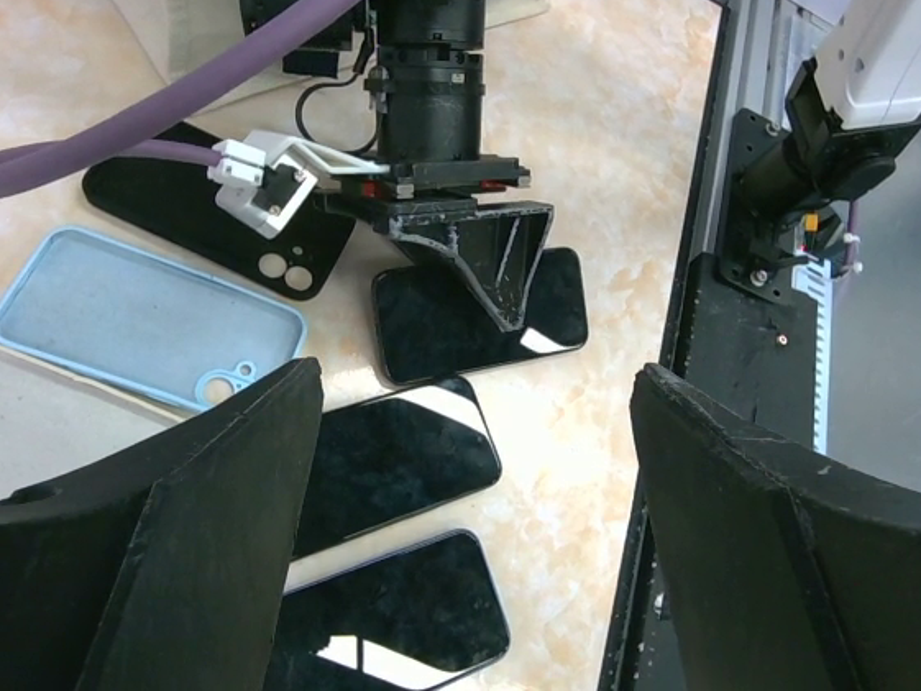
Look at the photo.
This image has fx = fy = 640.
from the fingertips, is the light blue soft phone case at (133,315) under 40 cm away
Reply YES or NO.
YES
